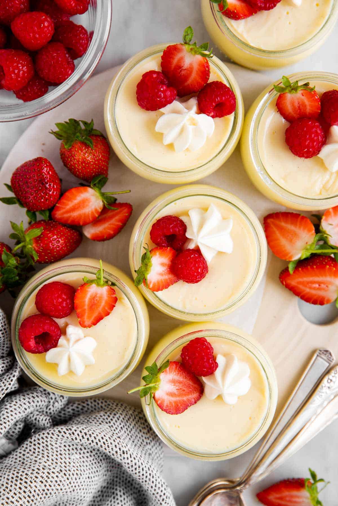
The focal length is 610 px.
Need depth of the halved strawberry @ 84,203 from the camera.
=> Depth: 0.372 m.
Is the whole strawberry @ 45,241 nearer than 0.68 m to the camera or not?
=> yep
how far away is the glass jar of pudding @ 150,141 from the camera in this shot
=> Around 0.354 m.
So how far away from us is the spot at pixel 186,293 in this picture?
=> 0.359 m or so.
